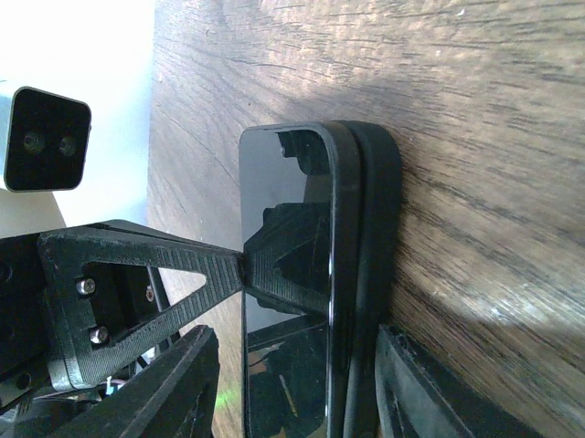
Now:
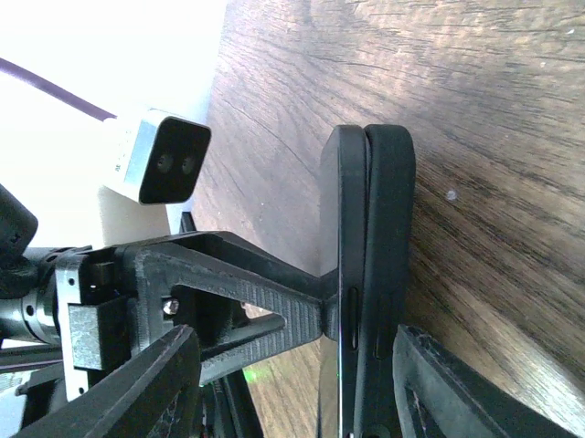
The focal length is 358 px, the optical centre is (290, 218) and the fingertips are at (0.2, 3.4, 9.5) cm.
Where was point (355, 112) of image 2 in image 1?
[269, 118]
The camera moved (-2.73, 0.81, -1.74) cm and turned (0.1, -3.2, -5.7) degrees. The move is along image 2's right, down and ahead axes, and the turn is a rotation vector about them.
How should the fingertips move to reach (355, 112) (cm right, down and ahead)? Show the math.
Same point in image 1: (269, 118)
Lens distortion: small
Without the rotation = (269, 118) rotated by (-0.1, 3.2, 5.7) degrees = (299, 118)
Disparity in x = 299 - 355 = -56 px
Pixels from centre = 299 - 290 = 9 px
Depth = (focal length · move right - pixels from centre · move ahead) / disparity = (358 · (-2.73) - 9 · (-1.74)) / (-56) = (-977.34 - (-15.66)) / (-56) = -961.68 / (-56) = 17.2 cm
Right of the camera = (x - centre x) · depth / focal length = (355 - 290) · 17.2 / 358 = 3.1 cm
Down from the camera = (y - centre y) · depth / focal length = (112 - 218) · 17.2 / 358 = -5.1 cm
Offset = (right, down, depth) - fingertips = (3.1, -5.1, 17.2) - (0.2, 3.4, 9.5) = (2.9, -8.5, 7.7) cm
Between the fingers? no
